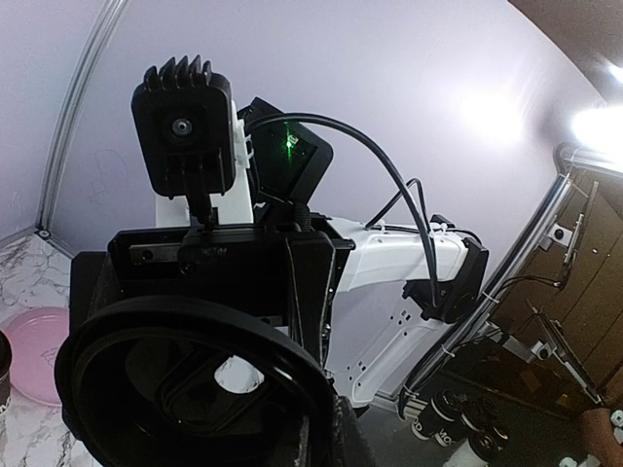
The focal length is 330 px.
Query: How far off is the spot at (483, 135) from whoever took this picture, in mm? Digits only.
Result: 572
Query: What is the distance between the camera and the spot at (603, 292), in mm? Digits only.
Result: 2128
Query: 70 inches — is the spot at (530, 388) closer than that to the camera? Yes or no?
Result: No
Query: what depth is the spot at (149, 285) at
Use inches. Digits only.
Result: 6.0
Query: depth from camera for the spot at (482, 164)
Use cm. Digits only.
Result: 59.1
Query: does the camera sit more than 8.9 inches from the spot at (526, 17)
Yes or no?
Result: Yes
